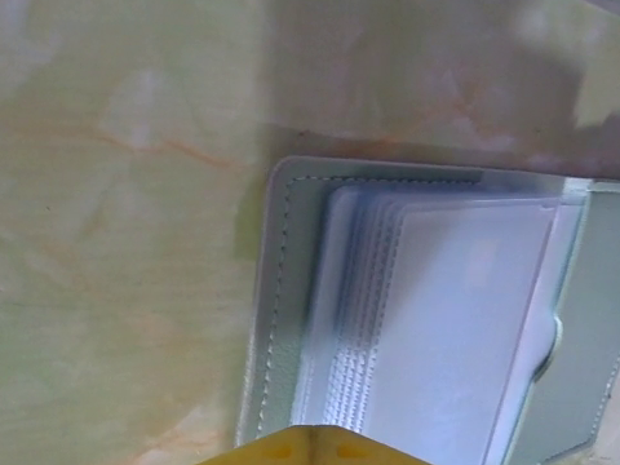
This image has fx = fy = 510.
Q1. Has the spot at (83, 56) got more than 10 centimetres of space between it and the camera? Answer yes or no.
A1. No

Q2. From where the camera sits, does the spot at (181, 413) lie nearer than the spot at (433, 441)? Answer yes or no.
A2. Yes

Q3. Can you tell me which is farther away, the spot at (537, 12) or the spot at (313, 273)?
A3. The spot at (537, 12) is more distant.

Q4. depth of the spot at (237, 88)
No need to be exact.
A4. Estimated at 9 centimetres.

